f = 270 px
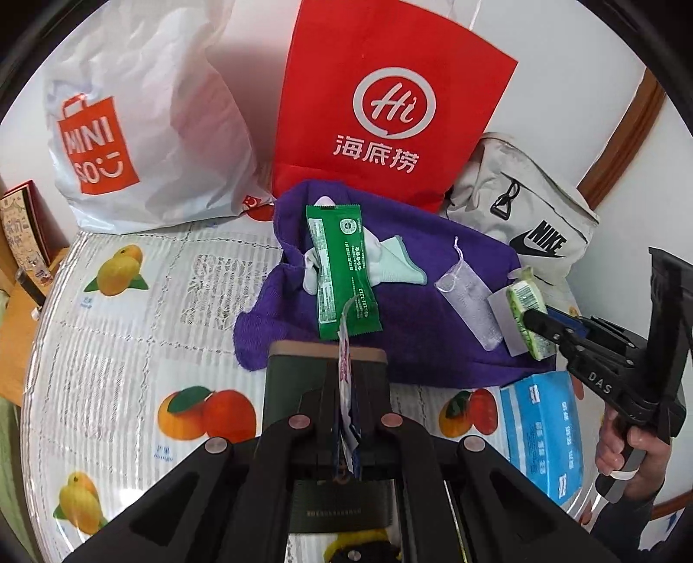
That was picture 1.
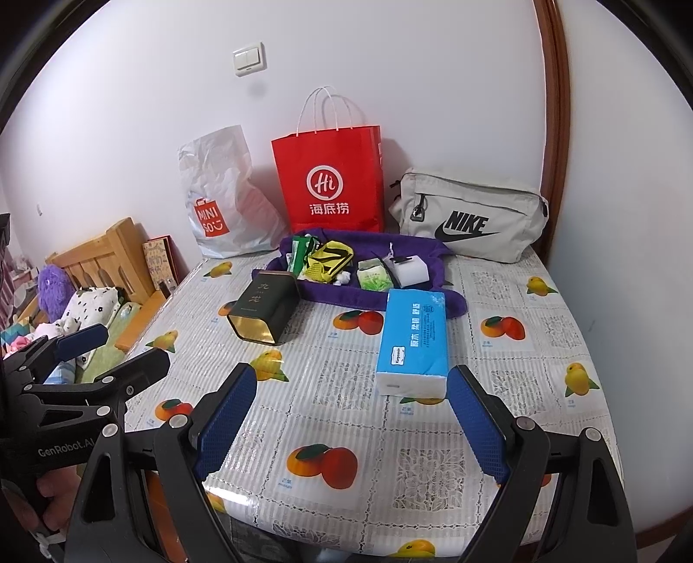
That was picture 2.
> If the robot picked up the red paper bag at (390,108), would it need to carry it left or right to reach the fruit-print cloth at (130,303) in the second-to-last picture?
Left.
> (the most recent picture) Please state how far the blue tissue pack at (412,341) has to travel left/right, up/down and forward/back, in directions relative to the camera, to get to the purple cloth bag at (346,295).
Left: 0.084 m, up: 0.058 m and forward: 0.137 m.
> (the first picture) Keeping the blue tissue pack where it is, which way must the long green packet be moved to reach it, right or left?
Right.
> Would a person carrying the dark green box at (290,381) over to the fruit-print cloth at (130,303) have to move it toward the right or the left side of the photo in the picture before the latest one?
Left.
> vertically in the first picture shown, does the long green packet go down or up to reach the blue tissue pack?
Down.
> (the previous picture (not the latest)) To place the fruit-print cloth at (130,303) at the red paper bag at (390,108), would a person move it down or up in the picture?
Up.
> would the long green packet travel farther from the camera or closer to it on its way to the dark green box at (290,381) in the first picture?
Closer.
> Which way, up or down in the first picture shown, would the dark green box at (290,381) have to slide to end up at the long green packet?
Up.
